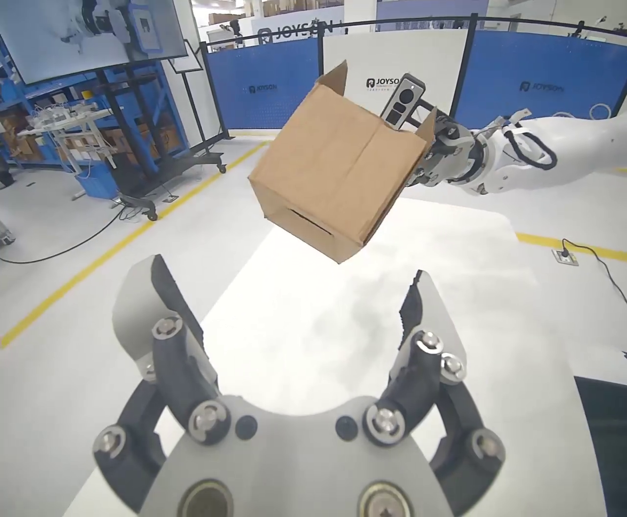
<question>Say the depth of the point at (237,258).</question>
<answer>58.2 inches.</answer>
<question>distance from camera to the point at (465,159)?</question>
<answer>11.1 inches.</answer>
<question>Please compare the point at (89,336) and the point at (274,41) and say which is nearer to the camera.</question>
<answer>The point at (89,336).</answer>
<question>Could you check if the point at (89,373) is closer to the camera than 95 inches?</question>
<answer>Yes.</answer>
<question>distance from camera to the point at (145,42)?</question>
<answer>66.2 inches.</answer>
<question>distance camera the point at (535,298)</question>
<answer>16.5 inches.</answer>
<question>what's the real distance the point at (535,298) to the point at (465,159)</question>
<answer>13.4 inches.</answer>
